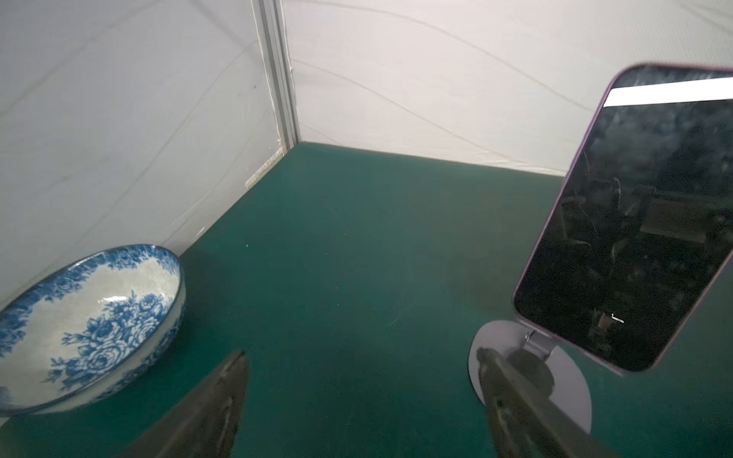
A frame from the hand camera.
Aligning the claw with the phone @ (630, 258) in the gripper's own frame takes 0.14 m to the right and 0.01 m up.
The round-based stand @ (500, 334) sits 0.22 m from the camera.
Measured sideways from the fingers, the position of the round-based stand @ (500, 334) is 0.12 m to the right.
The range from the camera to the phone @ (630, 258) is 0.13 m.
